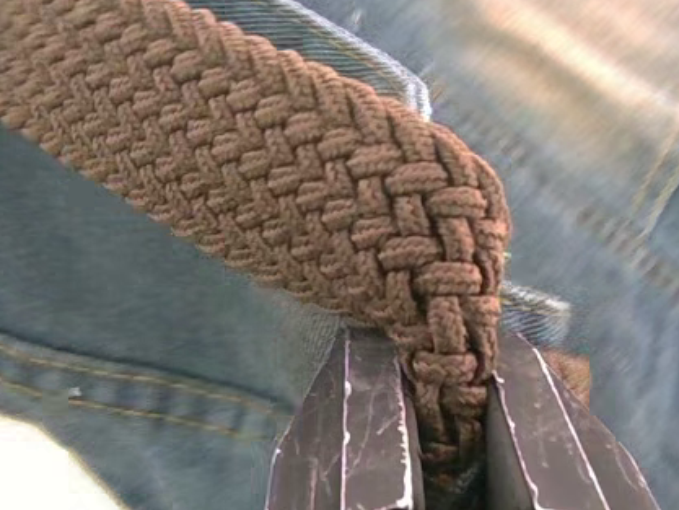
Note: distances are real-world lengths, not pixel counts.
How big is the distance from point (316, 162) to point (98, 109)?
0.039 meters

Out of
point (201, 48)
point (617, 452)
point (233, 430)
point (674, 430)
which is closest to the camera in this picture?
point (617, 452)

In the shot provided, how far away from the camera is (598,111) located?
23.2cm

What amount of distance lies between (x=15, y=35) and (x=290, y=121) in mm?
59

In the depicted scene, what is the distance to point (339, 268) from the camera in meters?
0.080

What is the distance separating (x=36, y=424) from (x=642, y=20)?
10.12 inches

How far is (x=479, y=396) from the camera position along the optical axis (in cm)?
7.1

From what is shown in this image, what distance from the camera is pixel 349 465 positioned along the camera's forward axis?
6.2cm

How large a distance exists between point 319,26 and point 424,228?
0.211 feet

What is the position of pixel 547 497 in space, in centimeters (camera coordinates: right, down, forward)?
(2.0, 2.3, 5.9)

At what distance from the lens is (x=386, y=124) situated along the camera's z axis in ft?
0.258

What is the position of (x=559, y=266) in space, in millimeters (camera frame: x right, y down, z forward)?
(73, 4, 208)

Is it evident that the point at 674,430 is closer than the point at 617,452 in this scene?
No

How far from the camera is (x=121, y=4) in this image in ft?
0.322

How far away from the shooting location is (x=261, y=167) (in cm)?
8.4

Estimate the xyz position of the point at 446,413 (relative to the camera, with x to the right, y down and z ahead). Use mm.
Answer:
(12, 18, 72)

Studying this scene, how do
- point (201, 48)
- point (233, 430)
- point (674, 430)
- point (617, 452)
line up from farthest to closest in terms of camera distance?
point (674, 430) → point (233, 430) → point (201, 48) → point (617, 452)

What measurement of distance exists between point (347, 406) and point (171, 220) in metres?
0.042

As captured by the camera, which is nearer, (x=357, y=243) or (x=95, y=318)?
(x=357, y=243)

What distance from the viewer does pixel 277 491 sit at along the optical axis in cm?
6.1

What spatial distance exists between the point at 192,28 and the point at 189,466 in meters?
0.098

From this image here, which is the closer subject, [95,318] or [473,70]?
[95,318]

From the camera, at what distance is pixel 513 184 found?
214 mm
